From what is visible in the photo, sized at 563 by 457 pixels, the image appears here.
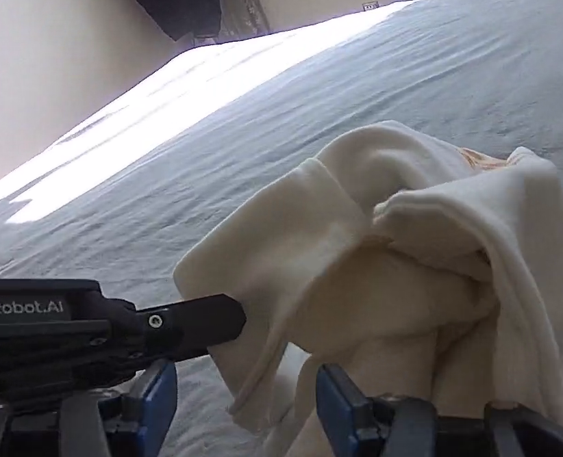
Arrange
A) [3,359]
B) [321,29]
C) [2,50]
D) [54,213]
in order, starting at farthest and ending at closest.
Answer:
[2,50]
[321,29]
[54,213]
[3,359]

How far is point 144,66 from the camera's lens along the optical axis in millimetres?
2445

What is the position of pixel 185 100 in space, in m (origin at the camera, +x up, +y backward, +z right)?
(0.310, -1.183, -0.228)

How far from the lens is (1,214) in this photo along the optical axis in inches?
36.66

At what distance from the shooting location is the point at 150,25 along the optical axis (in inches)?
98.27

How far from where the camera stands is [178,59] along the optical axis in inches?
69.69

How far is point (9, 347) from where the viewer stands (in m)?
0.117

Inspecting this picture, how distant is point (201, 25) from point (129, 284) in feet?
7.247

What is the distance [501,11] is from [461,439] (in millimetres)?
1060

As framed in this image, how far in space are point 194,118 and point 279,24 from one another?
1947 millimetres

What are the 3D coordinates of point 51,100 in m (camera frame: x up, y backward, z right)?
(0.564, -2.003, -0.985)

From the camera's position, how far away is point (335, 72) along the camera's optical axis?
2.926 ft

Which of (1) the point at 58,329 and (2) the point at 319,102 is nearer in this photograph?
(1) the point at 58,329

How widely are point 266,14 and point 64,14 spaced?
1.110 metres

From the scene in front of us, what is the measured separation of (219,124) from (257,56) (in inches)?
22.64

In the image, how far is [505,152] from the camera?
44.2cm

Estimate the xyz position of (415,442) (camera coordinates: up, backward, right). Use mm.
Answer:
(-35, -78, 23)

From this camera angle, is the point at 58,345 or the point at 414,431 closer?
the point at 414,431

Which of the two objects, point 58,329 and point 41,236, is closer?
point 58,329

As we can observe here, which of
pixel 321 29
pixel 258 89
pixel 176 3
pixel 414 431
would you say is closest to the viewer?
pixel 414 431

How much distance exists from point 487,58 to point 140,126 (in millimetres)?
755

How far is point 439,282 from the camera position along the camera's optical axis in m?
0.151

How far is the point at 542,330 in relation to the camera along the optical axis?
0.393ft
